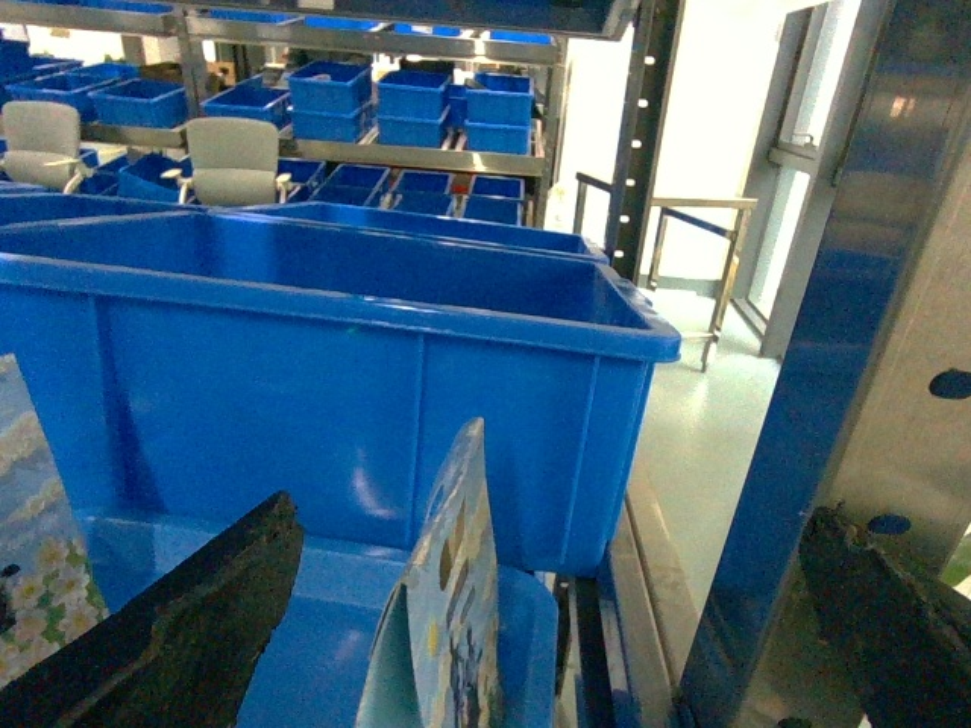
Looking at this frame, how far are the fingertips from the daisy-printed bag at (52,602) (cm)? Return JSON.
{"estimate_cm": 31.6}

